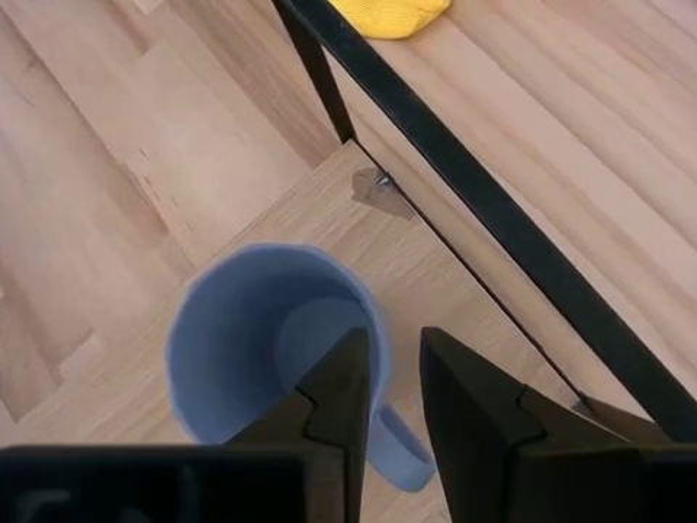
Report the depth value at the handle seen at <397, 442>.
Maybe 176 mm.
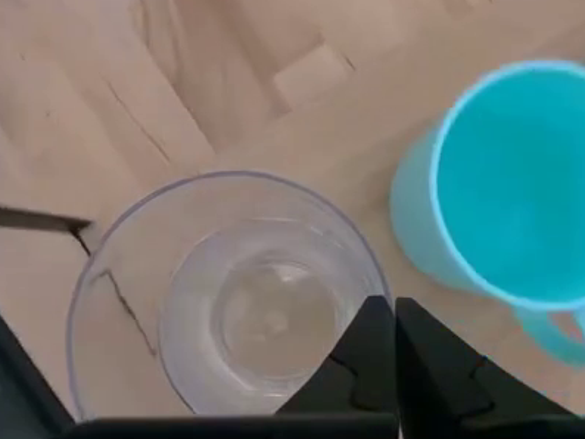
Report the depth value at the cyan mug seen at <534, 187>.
Maybe 220 mm.
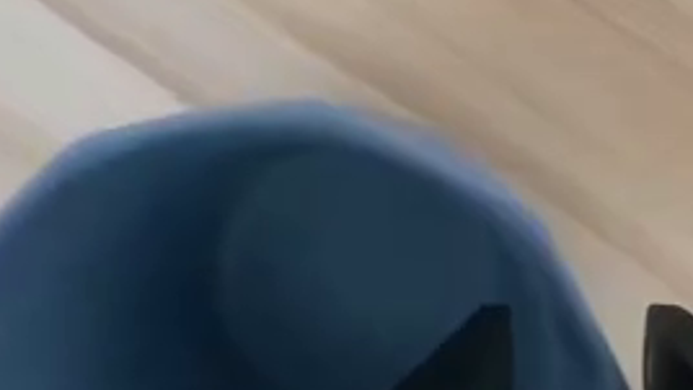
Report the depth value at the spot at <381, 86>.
Maybe 198 mm.
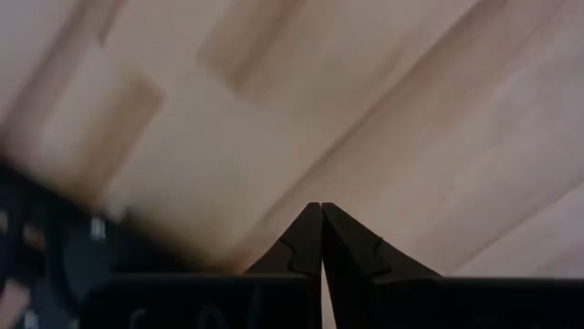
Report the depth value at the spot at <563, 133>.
Maybe 181 mm.
